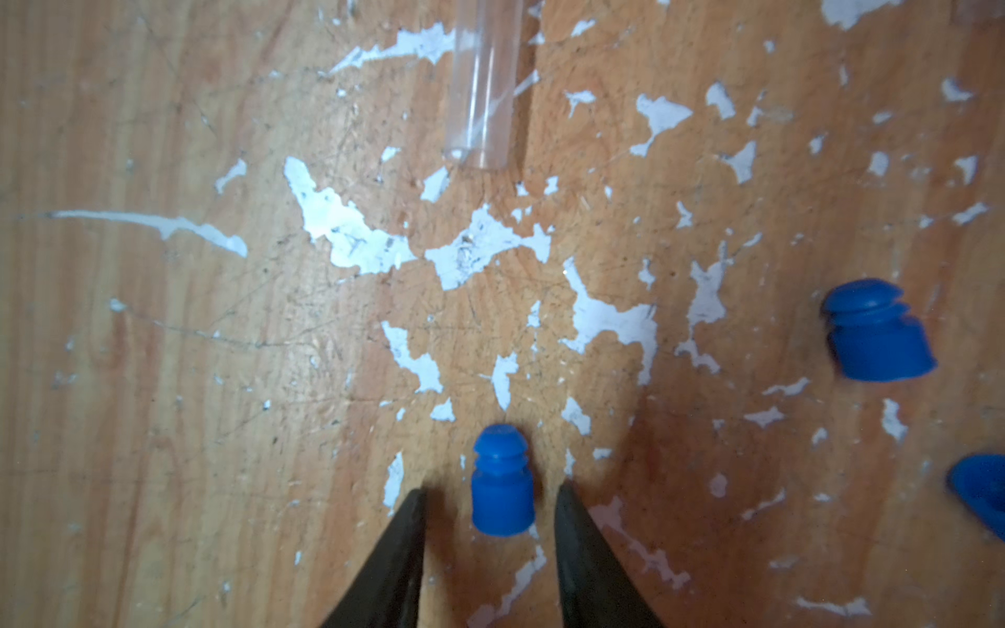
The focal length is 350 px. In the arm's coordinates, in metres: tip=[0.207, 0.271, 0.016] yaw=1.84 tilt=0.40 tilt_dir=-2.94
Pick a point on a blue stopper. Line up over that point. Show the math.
Blue stopper: at (502, 483)
Spot straight below the gripper: (494, 506)
Error right in the image ≈ 0.001 m
Error up in the image ≈ 0.012 m
Image right, in the arm's axes = (cos(yaw), sin(yaw)) = (cos(1.84), sin(1.84)) = (-0.266, 0.964)
Image up, in the arm's axes = (-sin(yaw), cos(yaw)) = (-0.964, -0.266)
Move = error right * image right + error up * image up = 0.001 * (-0.266, 0.964) + 0.012 * (-0.964, -0.266) = (-0.012, -0.002) m
New position = tip + move = (0.207, 0.271) + (-0.012, -0.002) = (0.195, 0.269) m
Distance to move = sqrt((-0.012)^2 + (-0.002)^2) = 0.012 m
Lined up before moving (within 0.02 m)? 0.012 < 0.02, so yes
